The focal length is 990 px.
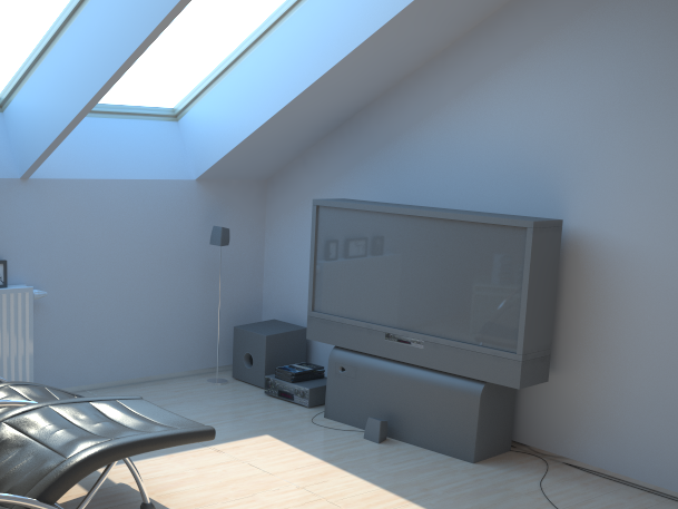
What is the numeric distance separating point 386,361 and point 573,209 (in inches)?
58.3

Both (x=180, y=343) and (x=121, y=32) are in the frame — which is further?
(x=180, y=343)

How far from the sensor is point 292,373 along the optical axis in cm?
690

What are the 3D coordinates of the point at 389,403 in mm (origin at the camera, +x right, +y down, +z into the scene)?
(316, 942, 6202)

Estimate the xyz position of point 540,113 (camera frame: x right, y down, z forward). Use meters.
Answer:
(1.18, -0.83, 5.93)

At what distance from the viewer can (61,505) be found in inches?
188

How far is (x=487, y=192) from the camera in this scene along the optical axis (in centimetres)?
624

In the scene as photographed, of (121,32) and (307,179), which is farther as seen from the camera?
(307,179)

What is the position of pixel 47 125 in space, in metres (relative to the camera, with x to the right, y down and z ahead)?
(-1.81, -0.80, 6.12)

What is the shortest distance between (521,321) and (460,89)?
165cm

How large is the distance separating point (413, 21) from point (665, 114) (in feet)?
5.10

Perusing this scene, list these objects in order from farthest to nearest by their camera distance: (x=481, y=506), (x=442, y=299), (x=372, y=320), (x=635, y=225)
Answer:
1. (x=372, y=320)
2. (x=442, y=299)
3. (x=635, y=225)
4. (x=481, y=506)

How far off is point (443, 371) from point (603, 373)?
36.4 inches

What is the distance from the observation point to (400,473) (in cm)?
552

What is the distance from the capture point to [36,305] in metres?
6.62

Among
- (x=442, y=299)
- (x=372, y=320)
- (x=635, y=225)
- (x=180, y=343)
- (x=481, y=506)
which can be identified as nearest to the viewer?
(x=481, y=506)

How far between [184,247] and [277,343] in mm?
1008

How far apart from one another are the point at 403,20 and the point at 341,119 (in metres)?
1.30

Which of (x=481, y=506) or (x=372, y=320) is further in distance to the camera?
(x=372, y=320)

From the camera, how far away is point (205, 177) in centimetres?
741

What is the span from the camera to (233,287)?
7740 mm

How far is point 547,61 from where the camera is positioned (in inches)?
232

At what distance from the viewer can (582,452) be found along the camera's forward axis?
578cm
